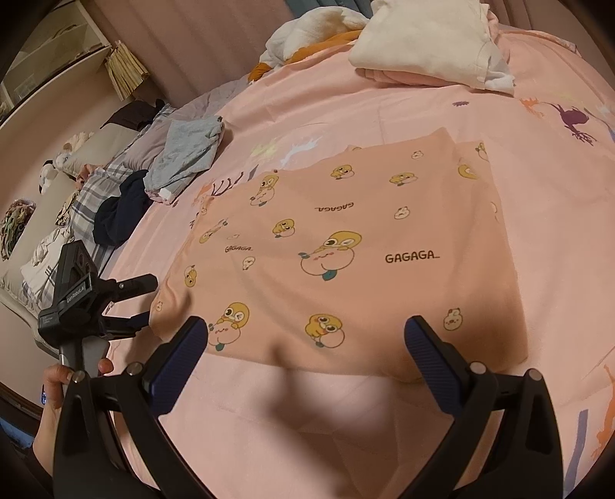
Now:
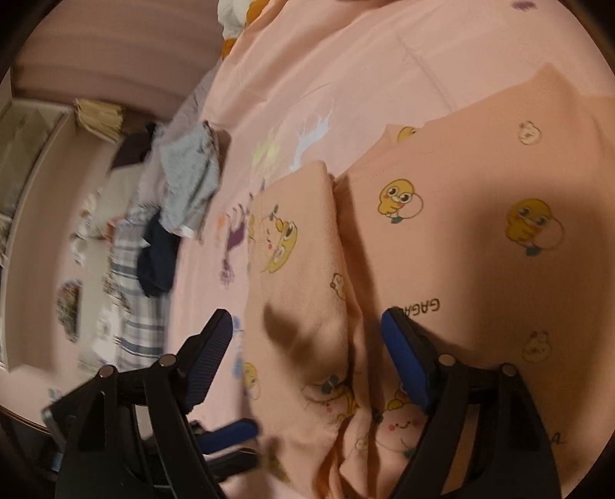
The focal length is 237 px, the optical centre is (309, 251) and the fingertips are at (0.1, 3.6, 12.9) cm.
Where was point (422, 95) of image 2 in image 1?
[374, 136]
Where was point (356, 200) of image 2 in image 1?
[319, 171]
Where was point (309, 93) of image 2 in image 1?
[309, 124]
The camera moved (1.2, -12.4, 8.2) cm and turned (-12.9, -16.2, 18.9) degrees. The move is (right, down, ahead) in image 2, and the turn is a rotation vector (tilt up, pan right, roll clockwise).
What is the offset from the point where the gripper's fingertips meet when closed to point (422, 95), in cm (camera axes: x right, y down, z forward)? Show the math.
Same point in image 1: (374, 136)
Lens distortion: large, but it mostly cancels out here
Without the rotation = (374, 136) rotated by (12.9, 16.2, -18.9) degrees = (406, 8)
Shift in y = 8 - 95 = -87 px
Pixels from centre = 8 - 251 = -243 px
Depth = (focal length * move down - pixels from centre * move ahead) / shift = (237 * (-12.4) - (-243) * 8.2) / (-87) = (-2938.8 - (-1992.6)) / (-87) = -946.2 / (-87) = 10.9 cm
Right of the camera: about 7.0 cm
Down from the camera: about -9.6 cm
Offset = (right, down, depth) - fingertips = (7.0, -9.6, 10.9) - (0.1, 3.6, 12.9) = (6.9, -13.2, -2.0) cm
If I closed now, would that point be between the fingertips? no
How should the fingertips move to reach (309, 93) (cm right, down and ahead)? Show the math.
Same point in image 1: (309, 124)
Lens distortion: large, but it mostly cancels out here
Without the rotation = (309, 124) rotated by (12.9, 16.2, -18.9) degrees = (323, 39)
Shift in y = 39 - 93 = -54 px
Pixels from centre = 39 - 251 = -212 px
Depth = (focal length * move down - pixels from centre * move ahead) / shift = (237 * (-12.4) - (-212) * 8.2) / (-54) = (-2938.8 - (-1738.4)) / (-54) = -1200.4 / (-54) = 22.2 cm
Right of the camera: about 0.0 cm
Down from the camera: about -17.6 cm
Offset = (right, down, depth) - fingertips = (0.0, -17.6, 22.2) - (0.1, 3.6, 12.9) = (-0.1, -21.2, 9.3) cm
If I closed now, would that point be between the fingertips? no
